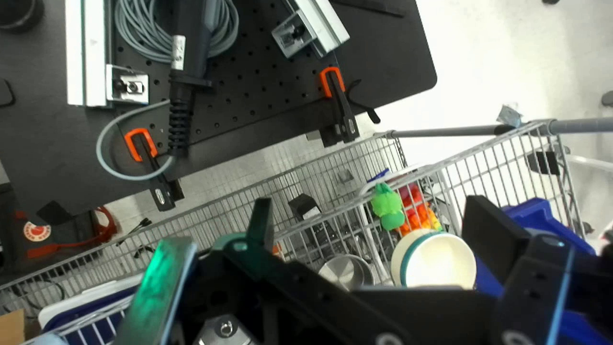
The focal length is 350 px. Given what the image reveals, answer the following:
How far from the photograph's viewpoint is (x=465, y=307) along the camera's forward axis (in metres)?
0.090

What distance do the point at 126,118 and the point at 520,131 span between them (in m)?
0.686

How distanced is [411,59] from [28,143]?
56.7 centimetres

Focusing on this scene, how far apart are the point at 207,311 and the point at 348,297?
0.052 m

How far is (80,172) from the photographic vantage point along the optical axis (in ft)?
1.562

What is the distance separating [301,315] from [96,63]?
47.2 centimetres

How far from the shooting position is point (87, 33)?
1.421ft

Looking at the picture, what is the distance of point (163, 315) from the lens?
3.40 inches

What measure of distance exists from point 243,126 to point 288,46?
13.4 centimetres

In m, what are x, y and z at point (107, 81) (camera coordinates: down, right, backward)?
(-0.117, -0.252, -0.442)

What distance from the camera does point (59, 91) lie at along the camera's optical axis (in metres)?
0.463

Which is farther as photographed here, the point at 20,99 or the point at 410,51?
the point at 410,51

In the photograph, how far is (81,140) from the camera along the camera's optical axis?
1.550 ft

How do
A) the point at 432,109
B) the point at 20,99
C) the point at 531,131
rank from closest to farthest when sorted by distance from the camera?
the point at 20,99
the point at 531,131
the point at 432,109

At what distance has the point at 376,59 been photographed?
558 millimetres

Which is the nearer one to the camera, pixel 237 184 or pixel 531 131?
pixel 531 131

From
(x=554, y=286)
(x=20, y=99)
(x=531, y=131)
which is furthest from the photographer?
(x=531, y=131)

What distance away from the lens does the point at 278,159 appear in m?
1.335

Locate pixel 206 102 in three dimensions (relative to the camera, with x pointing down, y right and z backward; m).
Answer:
(-0.101, -0.143, -0.496)

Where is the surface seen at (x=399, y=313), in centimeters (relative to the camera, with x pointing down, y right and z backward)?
(3.5, 2.3, -8.8)

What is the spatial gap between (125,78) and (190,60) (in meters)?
0.093

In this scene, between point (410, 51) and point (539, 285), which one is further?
point (410, 51)

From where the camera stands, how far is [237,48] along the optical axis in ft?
1.649
